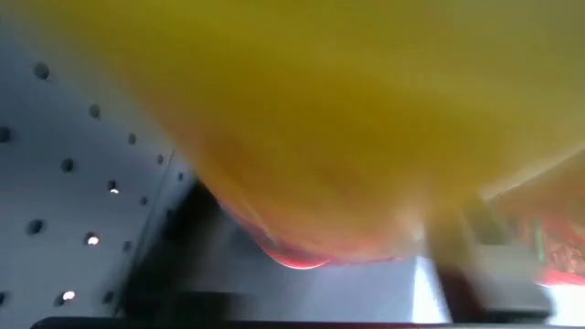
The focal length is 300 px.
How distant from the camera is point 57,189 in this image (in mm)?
114

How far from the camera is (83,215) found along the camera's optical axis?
126mm

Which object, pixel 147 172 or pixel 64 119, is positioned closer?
pixel 64 119

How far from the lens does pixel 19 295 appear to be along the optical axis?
0.105 meters

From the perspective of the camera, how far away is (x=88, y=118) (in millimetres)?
123

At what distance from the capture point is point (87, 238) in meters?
0.129

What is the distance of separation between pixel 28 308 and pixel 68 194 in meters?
0.042

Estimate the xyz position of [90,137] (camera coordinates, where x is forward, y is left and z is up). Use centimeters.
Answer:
(12.6, 8.4, 1.2)

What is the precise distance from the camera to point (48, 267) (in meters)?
0.114

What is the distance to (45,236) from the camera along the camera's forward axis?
11.2 centimetres

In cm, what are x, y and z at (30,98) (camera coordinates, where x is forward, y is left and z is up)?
(10.2, 8.8, 2.3)

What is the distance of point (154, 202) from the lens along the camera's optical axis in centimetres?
17.0

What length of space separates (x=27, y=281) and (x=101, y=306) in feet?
0.138

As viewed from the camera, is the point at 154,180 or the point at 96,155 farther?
the point at 154,180

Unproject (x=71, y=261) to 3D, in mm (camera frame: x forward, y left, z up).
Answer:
(124, 91, -39)

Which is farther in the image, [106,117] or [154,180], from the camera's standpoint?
[154,180]

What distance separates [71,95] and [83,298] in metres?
0.086

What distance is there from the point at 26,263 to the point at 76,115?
5.6 centimetres

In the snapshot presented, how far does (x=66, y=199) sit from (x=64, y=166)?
1.3 cm

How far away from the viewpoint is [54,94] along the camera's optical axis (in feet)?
0.359
